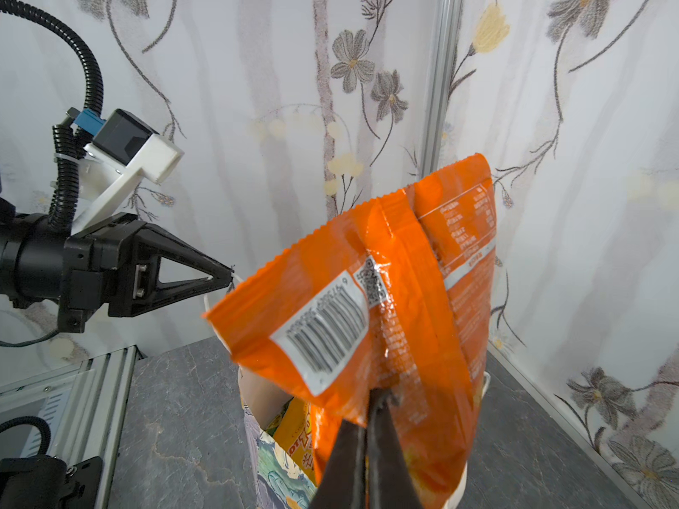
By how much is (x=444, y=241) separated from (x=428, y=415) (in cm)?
5.6

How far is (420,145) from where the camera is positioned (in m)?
0.68

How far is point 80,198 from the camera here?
0.23 m

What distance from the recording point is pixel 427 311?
93 millimetres

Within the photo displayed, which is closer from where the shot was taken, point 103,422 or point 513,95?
point 513,95

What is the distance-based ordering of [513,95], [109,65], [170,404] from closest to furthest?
[109,65], [513,95], [170,404]

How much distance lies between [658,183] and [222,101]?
2.168ft

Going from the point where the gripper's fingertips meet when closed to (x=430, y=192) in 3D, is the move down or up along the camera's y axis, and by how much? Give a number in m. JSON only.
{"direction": "up", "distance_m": 0.070}

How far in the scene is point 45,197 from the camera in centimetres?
49.6

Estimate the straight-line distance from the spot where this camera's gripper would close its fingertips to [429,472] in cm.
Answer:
3.0

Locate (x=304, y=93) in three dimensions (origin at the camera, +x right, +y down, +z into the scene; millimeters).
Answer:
(-63, -287, 545)

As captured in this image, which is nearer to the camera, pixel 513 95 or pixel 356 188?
pixel 513 95

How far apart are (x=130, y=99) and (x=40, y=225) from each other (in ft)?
1.11

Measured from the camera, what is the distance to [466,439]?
10.0cm

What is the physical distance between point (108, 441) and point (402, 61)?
0.84 meters

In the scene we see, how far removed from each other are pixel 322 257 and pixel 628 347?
22.48 inches

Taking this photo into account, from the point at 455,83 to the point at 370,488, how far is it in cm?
70.0

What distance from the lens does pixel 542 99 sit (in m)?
0.44

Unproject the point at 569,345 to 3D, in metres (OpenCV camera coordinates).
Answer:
(0.419, 0.154, 0.493)

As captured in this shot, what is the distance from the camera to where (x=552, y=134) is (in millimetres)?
441

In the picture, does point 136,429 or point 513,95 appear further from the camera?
point 136,429

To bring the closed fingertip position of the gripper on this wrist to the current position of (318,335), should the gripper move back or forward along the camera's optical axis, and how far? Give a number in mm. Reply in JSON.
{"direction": "back", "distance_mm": 19}

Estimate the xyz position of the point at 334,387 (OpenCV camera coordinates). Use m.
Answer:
(-0.001, 0.032, 0.076)

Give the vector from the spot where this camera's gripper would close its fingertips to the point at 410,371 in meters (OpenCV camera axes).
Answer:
(0.015, -0.013, -0.003)

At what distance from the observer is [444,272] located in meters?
0.10

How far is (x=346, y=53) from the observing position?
0.53 metres

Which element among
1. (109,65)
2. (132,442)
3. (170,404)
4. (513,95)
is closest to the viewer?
(109,65)
